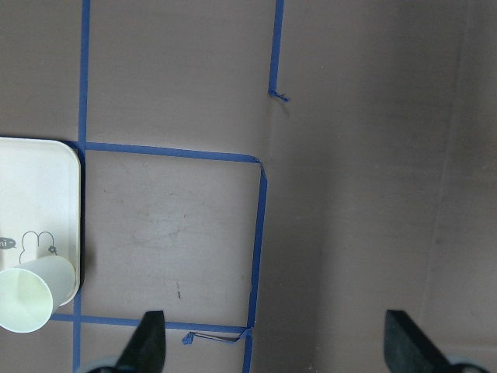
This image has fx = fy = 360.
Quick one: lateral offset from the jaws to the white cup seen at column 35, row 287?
301 millimeters left, approximately.
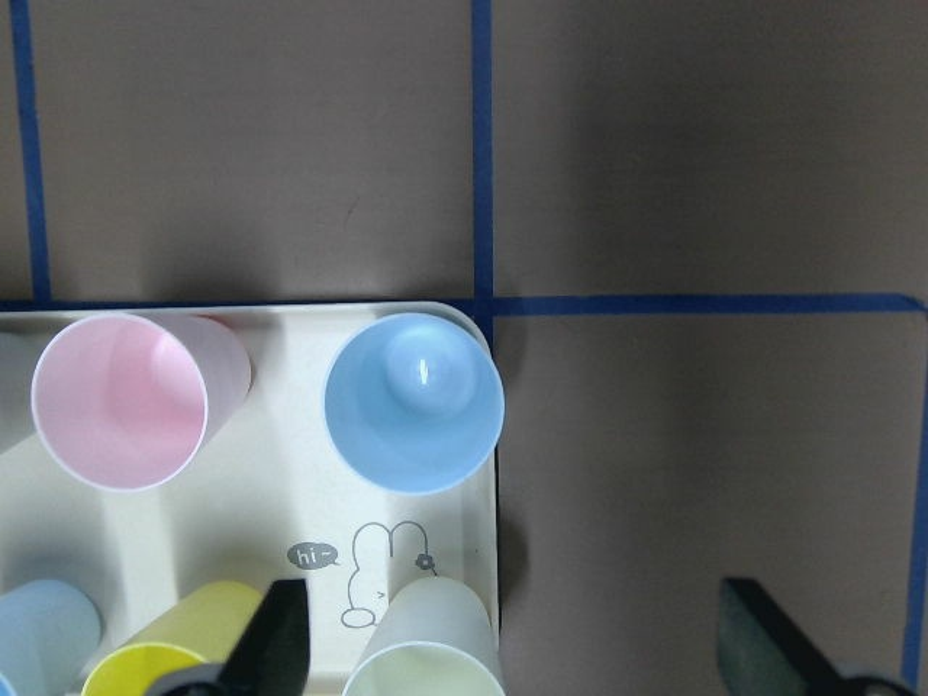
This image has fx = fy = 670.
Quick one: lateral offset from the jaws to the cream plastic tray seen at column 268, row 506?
126 millimeters left, approximately.
